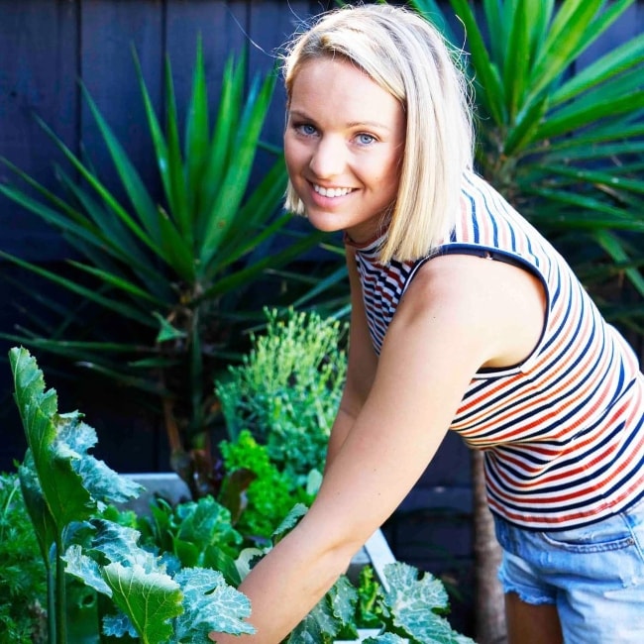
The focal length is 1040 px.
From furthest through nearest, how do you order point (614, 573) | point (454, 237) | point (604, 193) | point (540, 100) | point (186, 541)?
point (604, 193), point (540, 100), point (186, 541), point (614, 573), point (454, 237)

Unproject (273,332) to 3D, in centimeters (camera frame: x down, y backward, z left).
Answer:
(3, -303, 14)

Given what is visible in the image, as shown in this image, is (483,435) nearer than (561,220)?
Yes

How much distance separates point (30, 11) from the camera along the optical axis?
3152 mm

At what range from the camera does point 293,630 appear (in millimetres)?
1310

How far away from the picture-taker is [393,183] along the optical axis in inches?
53.7

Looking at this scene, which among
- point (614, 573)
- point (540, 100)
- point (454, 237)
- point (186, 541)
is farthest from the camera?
point (540, 100)

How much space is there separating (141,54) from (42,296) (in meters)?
0.81

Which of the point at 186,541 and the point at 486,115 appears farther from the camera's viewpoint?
the point at 486,115

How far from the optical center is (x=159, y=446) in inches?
134

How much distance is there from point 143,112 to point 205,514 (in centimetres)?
154

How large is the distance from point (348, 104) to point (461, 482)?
95.8 inches

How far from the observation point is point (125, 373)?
3133mm

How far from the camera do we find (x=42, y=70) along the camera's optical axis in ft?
10.5

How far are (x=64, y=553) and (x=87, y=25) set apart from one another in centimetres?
241

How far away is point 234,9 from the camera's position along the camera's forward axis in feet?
10.5

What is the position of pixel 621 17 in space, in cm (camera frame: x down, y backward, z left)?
(-98, -335, -97)

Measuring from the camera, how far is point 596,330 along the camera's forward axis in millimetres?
1524

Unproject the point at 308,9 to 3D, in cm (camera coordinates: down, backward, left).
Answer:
(-97, -324, 4)

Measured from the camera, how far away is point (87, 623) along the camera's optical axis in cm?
152

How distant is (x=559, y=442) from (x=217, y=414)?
178 centimetres

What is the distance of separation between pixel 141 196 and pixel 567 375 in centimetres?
189
